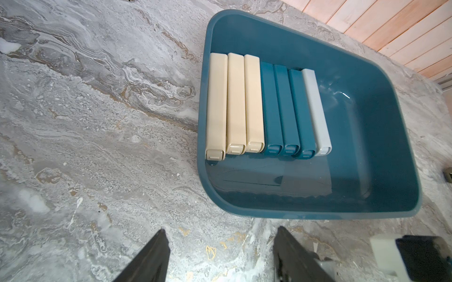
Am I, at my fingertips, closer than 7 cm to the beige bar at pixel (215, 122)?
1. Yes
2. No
2.
